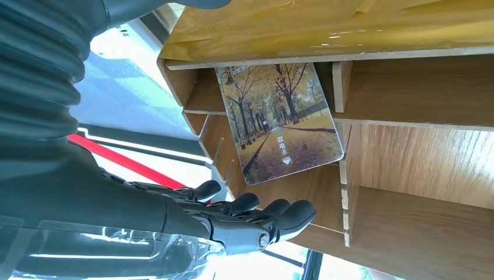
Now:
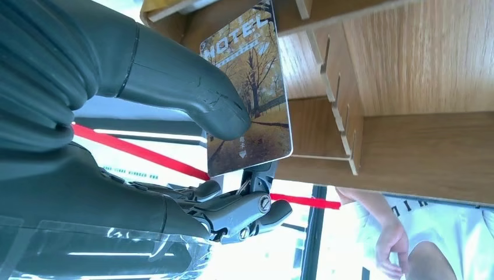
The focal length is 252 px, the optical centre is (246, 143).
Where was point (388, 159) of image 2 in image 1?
[381, 235]
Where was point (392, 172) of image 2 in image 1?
[384, 250]
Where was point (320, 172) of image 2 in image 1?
[314, 236]
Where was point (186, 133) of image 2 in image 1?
[193, 153]
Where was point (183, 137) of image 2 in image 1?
[189, 156]
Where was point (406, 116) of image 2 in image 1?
[403, 194]
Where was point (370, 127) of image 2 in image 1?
[367, 198]
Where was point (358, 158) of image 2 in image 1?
[352, 229]
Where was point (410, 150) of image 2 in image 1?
[405, 231]
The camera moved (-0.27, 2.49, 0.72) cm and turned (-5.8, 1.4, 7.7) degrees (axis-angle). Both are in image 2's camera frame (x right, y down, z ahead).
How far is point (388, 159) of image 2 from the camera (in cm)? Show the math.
Match in image 1: (381, 235)
Lens distortion: small
With the camera's turn undone = (381, 235) rotated by (5.8, -1.4, -7.7) degrees = (379, 189)
Disparity in y = 189 - 159 = 30 px
Pixels from centre = 189 - 143 = 46 px
Depth = (focal length · move down - pixels from centre · move ahead) / disparity = (252 · 2.49 - 46 · 0.72) / 30 = (627.48 - 33.12) / 30 = 594.36 / 30 = 19.8 cm
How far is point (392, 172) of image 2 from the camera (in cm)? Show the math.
Match in image 1: (384, 250)
Lens distortion: small
With the camera's turn undone = (384, 250) rotated by (5.8, -1.4, -7.7) degrees = (383, 202)
Disparity in y = 202 - 172 = 30 px
Pixels from centre = 202 - 143 = 59 px
Depth = (focal length · move down - pixels from centre · move ahead) / disparity = (252 · 2.49 - 59 · 0.72) / 30 = (627.48 - 42.48) / 30 = 585 / 30 = 19.5 cm
